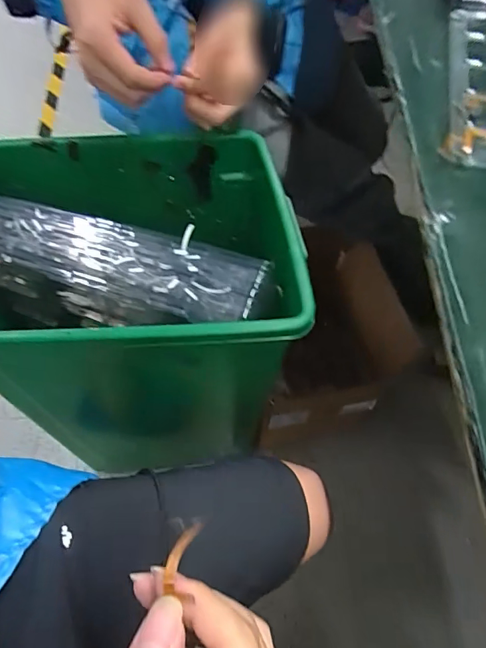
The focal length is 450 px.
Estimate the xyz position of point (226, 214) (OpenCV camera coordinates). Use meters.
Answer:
(-0.025, -0.143, 0.726)

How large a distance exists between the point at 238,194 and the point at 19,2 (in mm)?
309

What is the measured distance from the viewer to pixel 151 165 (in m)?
0.667

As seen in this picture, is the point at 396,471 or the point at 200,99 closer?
the point at 200,99

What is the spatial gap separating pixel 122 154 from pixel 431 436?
778mm

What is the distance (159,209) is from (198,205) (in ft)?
0.195

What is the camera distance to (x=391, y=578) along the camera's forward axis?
886 mm

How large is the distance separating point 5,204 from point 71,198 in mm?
95

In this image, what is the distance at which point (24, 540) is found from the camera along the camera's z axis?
33.2 cm

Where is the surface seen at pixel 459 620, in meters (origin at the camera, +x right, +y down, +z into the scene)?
(0.443, 0.609, 0.784)

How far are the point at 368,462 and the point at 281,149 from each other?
659 millimetres

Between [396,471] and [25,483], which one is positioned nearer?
[25,483]

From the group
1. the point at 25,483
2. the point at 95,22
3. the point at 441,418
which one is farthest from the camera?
the point at 441,418

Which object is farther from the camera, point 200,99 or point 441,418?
point 441,418

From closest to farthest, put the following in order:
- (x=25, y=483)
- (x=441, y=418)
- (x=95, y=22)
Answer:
(x=25, y=483), (x=95, y=22), (x=441, y=418)

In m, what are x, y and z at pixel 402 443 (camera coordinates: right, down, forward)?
(0.356, 0.283, 0.953)

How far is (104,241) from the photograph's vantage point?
0.596m

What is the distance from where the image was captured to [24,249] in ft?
1.958

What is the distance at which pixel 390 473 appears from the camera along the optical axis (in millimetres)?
959

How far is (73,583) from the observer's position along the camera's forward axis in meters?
0.335

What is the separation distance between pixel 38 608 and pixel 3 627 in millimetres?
27

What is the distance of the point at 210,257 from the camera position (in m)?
0.582

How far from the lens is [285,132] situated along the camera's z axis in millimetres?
847
